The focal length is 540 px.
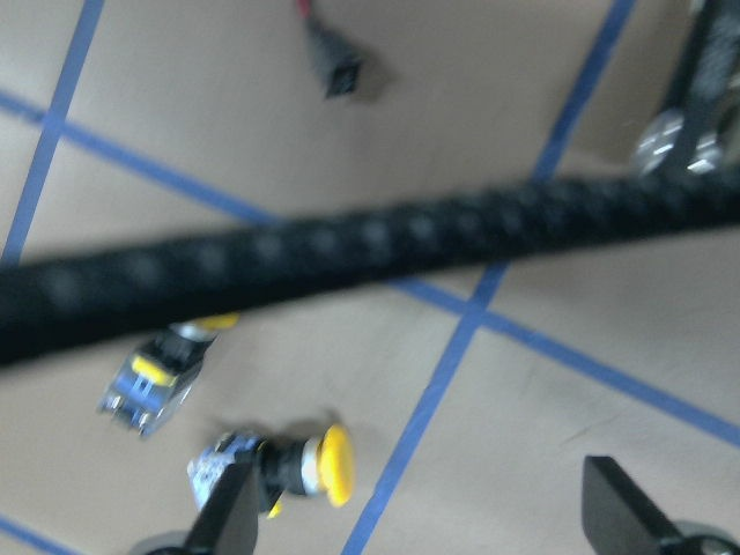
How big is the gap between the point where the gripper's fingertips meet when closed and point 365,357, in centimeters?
11.2

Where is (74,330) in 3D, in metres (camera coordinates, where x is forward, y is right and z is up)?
(0.222, -0.124, -0.021)

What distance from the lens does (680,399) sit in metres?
0.259

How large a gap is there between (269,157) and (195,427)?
0.148m

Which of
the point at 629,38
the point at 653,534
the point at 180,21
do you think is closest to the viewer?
the point at 653,534

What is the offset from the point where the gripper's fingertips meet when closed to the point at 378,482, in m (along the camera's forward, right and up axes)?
(0.122, -0.010, -0.050)

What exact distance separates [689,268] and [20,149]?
0.337 m

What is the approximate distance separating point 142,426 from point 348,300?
0.425 feet

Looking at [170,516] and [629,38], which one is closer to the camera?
[629,38]

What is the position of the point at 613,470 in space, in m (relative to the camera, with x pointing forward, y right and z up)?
(0.134, 0.060, -0.047)

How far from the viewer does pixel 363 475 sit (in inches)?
11.13

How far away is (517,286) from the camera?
25.7 centimetres

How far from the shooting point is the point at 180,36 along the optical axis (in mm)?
259

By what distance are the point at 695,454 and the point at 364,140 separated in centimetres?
22.2

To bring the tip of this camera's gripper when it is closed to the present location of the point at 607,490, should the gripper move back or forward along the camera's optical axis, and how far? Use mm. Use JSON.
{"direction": "back", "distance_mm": 32}

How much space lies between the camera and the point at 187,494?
29.6 cm

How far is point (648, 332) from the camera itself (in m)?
0.255

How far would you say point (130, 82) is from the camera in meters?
0.267

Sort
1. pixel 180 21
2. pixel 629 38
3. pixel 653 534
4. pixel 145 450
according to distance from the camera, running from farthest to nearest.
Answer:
pixel 145 450 → pixel 180 21 → pixel 629 38 → pixel 653 534

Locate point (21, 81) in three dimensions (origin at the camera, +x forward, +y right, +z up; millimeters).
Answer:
(271, -179, 101)

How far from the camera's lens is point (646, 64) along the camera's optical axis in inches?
9.33

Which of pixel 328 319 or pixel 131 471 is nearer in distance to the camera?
pixel 328 319

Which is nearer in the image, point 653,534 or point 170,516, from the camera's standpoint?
point 653,534

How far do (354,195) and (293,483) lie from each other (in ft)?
0.500

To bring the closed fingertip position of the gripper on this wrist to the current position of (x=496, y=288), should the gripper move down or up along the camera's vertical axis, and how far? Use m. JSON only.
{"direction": "up", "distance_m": 0.053}

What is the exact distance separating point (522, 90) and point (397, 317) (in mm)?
120

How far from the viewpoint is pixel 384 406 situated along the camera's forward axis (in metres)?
0.274
